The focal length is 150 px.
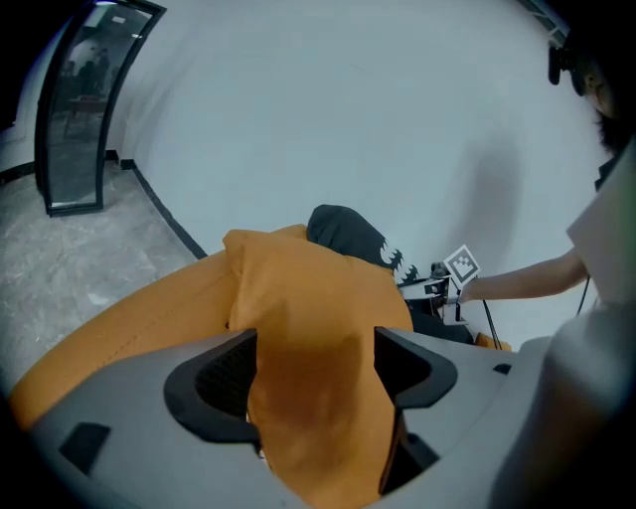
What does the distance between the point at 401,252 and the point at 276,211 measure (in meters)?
0.428

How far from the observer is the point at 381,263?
371 millimetres

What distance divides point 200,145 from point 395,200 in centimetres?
80.2

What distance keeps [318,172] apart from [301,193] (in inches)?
3.25

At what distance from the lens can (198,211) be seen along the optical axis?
0.583 metres

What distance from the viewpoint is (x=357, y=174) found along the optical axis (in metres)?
0.393

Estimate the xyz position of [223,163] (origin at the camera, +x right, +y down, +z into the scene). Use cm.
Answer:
(-36.9, -36.2, 47.3)

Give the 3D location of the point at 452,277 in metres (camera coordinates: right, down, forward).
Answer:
(0.272, 0.043, 0.243)

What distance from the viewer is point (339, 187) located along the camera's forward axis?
418 millimetres

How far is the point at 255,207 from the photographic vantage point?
505 millimetres

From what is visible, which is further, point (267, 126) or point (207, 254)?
point (207, 254)

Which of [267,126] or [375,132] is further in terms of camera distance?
[267,126]

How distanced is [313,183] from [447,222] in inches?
16.96

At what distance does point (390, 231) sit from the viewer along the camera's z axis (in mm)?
422

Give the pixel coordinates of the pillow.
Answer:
[308,328]

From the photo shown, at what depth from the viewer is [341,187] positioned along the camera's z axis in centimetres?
41.7

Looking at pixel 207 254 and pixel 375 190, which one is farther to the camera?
pixel 207 254

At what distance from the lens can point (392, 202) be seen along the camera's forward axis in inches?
15.58
